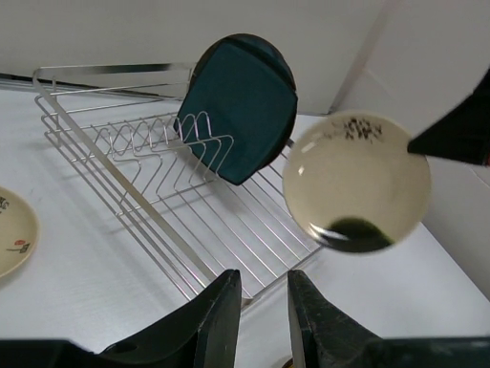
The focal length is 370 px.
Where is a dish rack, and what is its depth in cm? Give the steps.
Location: (201, 225)
Endpoints: (96, 66), (281, 278)
Size in pixels = sqrt((281 - 96)**2 + (278 - 66)**2) = 281 px
Physical size ~ 40.3 cm
Depth = focal length * physical size / size in pixels = 370 * 40.3 / 281 = 53.1 cm
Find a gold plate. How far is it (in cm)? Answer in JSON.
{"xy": [3, 224], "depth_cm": 42.1}
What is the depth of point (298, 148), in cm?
38.4
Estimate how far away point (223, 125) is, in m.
0.59
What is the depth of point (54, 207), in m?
0.47
